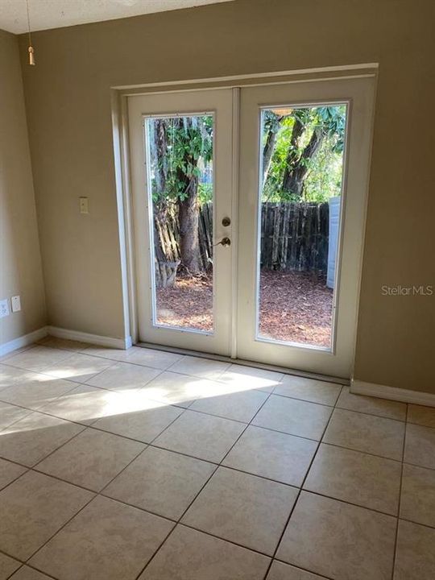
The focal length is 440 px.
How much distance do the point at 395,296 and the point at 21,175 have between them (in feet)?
9.16

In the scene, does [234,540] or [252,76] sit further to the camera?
[252,76]

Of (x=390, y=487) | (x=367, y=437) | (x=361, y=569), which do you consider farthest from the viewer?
(x=367, y=437)

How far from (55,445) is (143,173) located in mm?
1902

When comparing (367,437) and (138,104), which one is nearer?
(367,437)

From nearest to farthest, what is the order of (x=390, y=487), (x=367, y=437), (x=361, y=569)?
(x=361, y=569) → (x=390, y=487) → (x=367, y=437)

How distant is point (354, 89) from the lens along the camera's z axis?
2.49 m

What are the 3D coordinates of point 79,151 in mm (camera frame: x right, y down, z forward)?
(-1003, -1003, 3182)

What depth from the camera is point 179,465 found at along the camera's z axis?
208 cm

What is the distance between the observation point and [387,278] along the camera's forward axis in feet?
8.27

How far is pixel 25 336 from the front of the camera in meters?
3.52

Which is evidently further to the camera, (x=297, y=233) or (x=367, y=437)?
(x=297, y=233)

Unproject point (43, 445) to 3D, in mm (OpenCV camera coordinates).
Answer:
(-888, 789, 2230)

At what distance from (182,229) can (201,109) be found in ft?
2.68

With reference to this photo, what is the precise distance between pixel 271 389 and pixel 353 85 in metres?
1.86

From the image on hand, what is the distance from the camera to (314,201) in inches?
109

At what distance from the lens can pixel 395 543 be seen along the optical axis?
165 centimetres

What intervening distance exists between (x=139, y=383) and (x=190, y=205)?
4.16 feet

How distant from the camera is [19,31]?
308 cm

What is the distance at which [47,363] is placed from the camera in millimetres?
3174

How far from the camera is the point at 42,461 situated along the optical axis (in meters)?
2.11

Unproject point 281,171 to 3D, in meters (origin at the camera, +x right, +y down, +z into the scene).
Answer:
(0.41, -0.75, 2.79)

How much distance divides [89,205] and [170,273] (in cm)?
78
